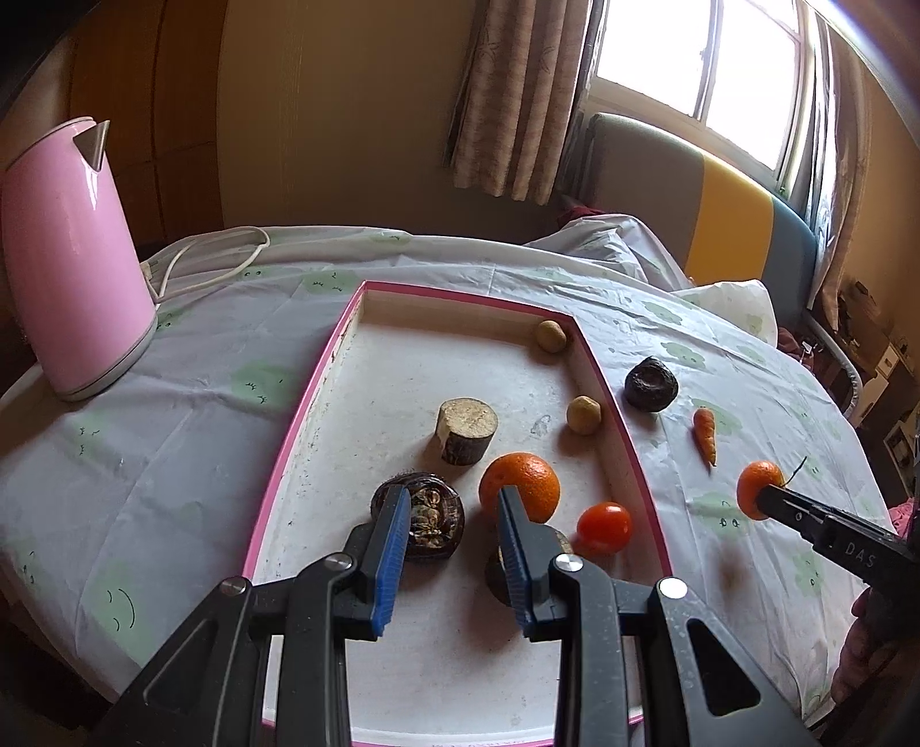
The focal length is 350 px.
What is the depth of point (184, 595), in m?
0.116
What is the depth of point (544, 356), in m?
0.291
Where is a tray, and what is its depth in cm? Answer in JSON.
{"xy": [452, 673], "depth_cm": 11.7}
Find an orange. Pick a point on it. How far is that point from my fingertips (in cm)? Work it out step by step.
Where the fingertips would meet: at (451, 493), depth ≈ 13.1 cm
Orange: at (525, 470), depth ≈ 15.8 cm
Ahead = object depth - fingertip depth = 15.8 - 13.1 = 2.7 cm
Right of the fingertips ≈ 3.4 cm
Down from the fingertips ≈ -0.3 cm
Total distance = sqrt(ahead^2 + right^2 + down^2) = sqrt(2.7^2 + 3.4^2 + (-0.3)^2) = 4.4 cm
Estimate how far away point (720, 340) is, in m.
0.400
